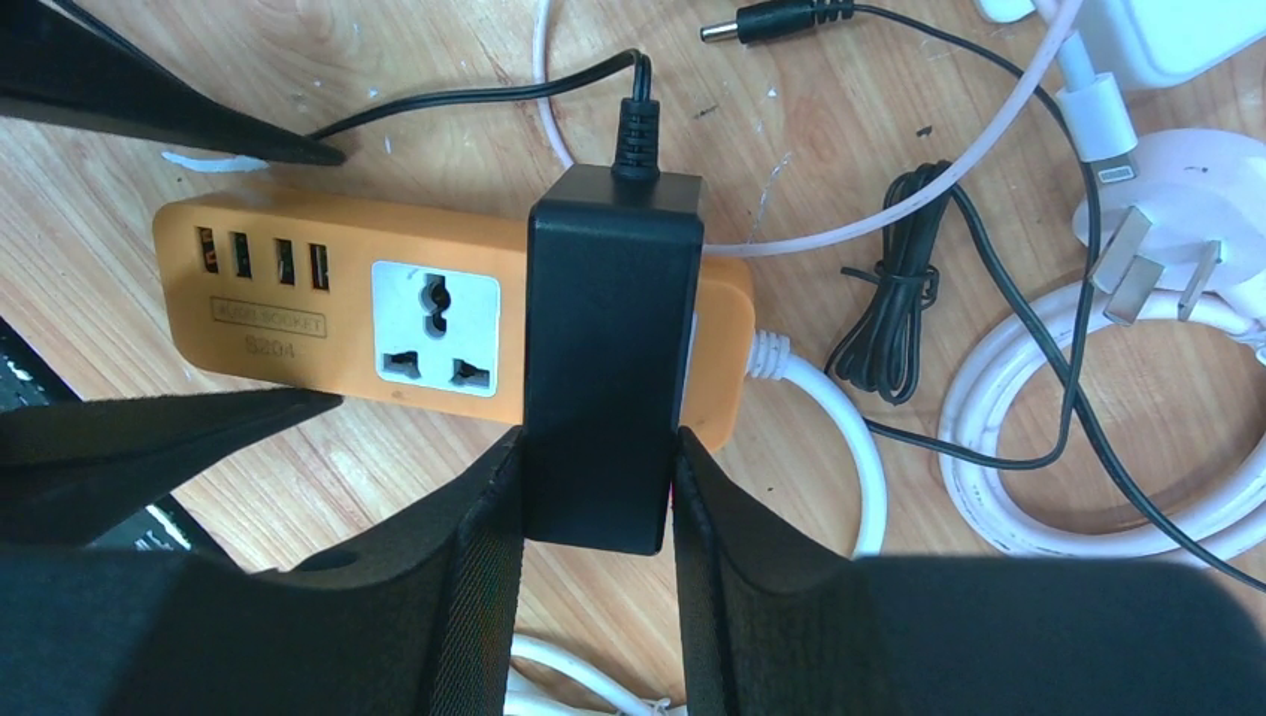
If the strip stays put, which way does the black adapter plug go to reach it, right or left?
left
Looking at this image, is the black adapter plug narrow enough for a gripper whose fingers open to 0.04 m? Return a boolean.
true
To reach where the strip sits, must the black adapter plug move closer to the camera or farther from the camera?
farther
